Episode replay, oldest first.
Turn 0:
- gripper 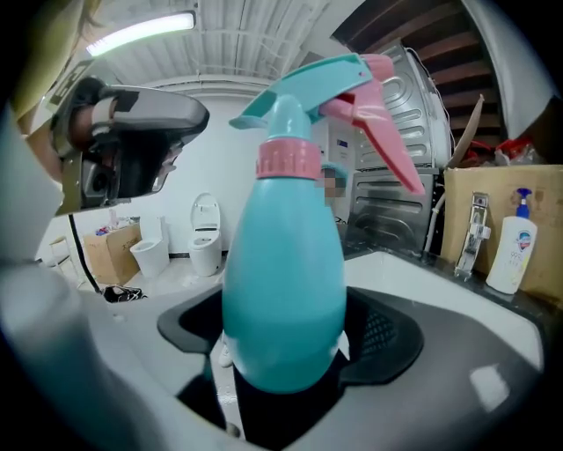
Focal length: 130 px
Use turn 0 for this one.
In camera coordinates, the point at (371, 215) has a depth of 0.71 m.
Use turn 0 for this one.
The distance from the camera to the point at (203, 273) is 1.39 m.
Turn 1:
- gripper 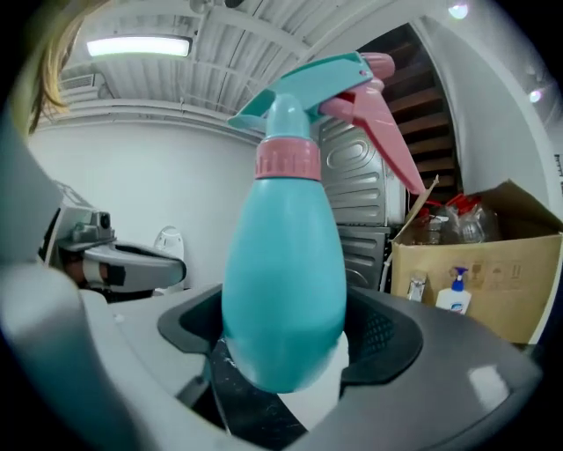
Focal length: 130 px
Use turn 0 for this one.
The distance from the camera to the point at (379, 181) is 0.63 m.
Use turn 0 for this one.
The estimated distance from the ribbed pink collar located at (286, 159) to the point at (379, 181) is 0.81 m.
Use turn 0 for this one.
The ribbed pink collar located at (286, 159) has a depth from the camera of 0.06 m.
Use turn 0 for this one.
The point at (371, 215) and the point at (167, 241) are 2.32 m apart.
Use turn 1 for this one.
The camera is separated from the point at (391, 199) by 0.58 m.
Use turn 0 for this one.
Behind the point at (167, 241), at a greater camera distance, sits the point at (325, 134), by 0.70 m.
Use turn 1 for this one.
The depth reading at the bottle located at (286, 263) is 0.06 m.
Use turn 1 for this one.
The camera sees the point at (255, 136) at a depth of 1.89 m.
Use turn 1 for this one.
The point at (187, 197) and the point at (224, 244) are 0.89 m apart.
